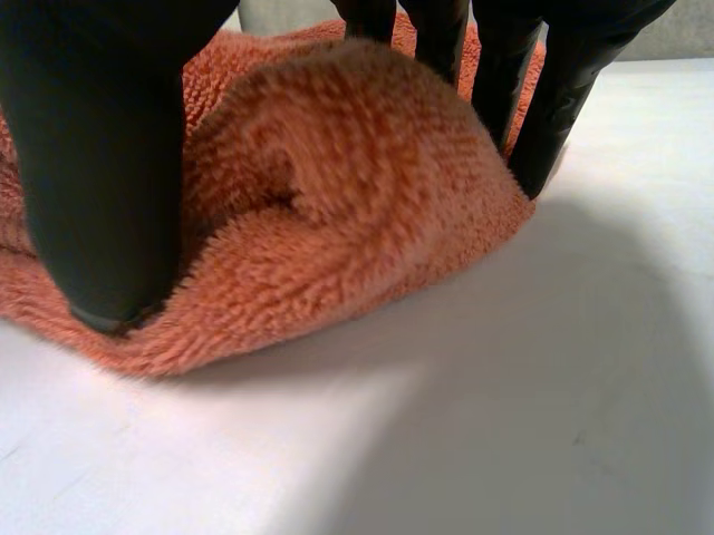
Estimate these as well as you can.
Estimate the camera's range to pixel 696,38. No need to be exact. Approximately 0.49 m.
